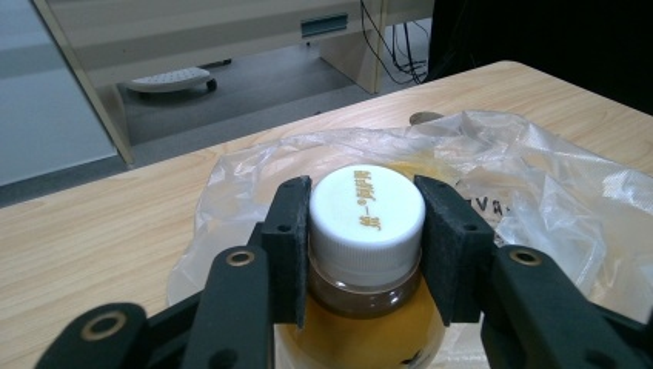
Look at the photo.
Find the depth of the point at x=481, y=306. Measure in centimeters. 7 centimeters
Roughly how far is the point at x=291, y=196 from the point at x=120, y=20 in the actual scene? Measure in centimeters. 128 centimeters
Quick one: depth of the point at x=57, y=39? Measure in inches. 39 inches
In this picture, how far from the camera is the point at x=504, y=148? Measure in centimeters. 26 centimeters
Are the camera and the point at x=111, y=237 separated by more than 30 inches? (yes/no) No
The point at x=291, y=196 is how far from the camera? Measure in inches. 4 inches
